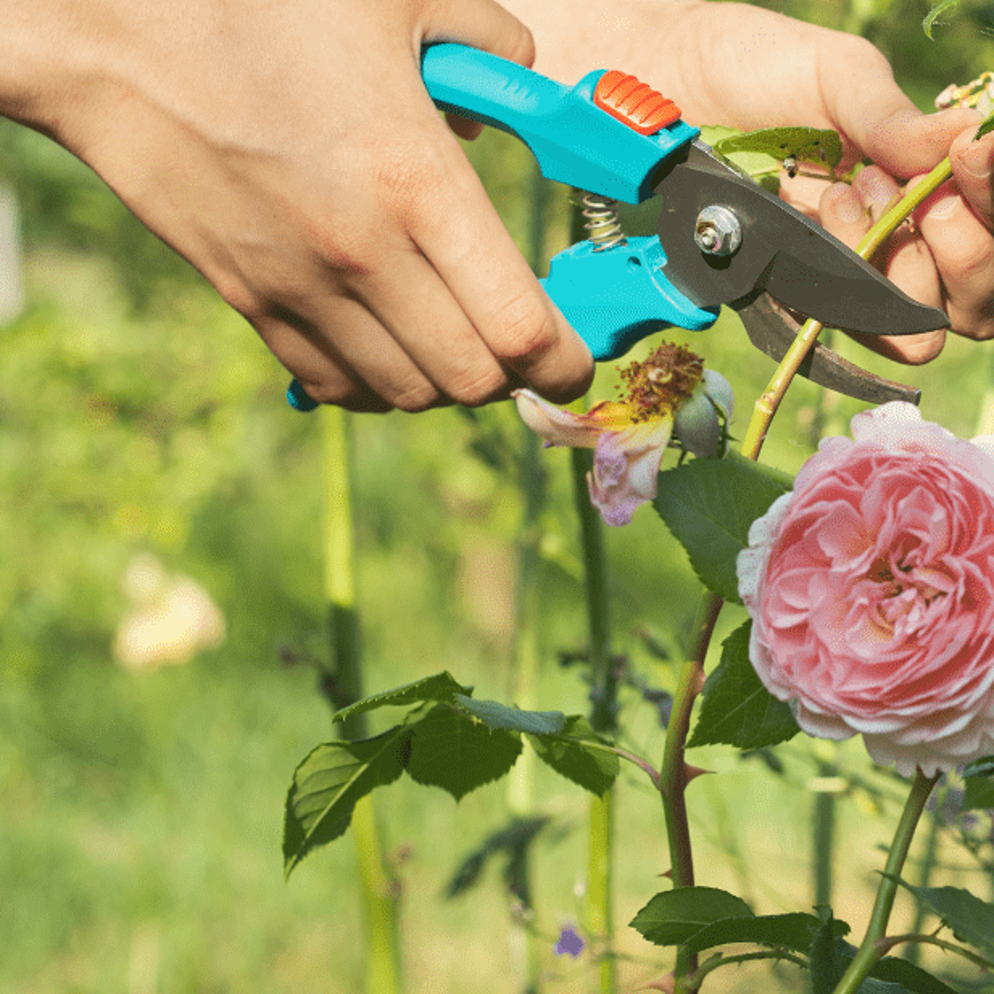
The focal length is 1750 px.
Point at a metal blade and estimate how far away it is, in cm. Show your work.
Pixel: (777, 255)
Endpoints: (661, 197), (940, 329)
Span in pixels = sqrt((940 - 661)**2 + (329 - 197)**2) = 309 px
Real span ~ 9.0 cm
Depth = focal length * real span / span in pixels = 1750 * 9.0 / 309 = 51.0 cm
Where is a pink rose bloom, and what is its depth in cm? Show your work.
Pixel: (911, 592)
Endpoints: (902, 774), (919, 414)
Span in pixels = sqrt((919 - 902)**2 + (774 - 414)**2) = 360 px
Real span ~ 8.0 cm
Depth = focal length * real span / span in pixels = 1750 * 8.0 / 360 = 38.9 cm
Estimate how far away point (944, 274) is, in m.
0.535
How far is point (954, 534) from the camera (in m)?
0.388
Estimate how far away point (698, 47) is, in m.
0.630
